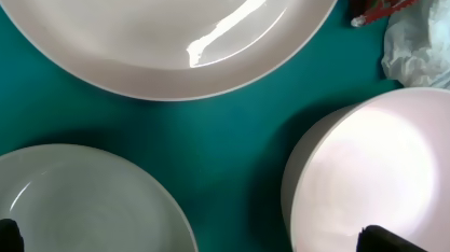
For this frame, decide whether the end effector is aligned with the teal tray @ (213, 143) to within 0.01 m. No.
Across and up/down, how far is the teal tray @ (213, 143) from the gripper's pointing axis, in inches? In gripper coordinates, pointing the fingers straight at the teal tray @ (213, 143) calls for a shift of 0.5 in right and 1.1 in down.
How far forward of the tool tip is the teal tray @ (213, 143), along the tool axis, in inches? For the fingertips to be even with the teal tray @ (213, 143), the arm must advance 3.9 in.
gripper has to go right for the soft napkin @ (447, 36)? Yes.
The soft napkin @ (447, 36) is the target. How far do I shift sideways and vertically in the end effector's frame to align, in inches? To line the gripper up with the soft napkin @ (447, 36) in its own frame, it should move 5.1 in right and 1.3 in up.
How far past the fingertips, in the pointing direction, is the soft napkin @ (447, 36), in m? The fingertips would come level with the soft napkin @ (447, 36) after a forward move of 0.104 m.
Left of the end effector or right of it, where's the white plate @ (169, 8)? To line up with the white plate @ (169, 8), the gripper must shift left.
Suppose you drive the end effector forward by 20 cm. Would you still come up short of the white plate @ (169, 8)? No.
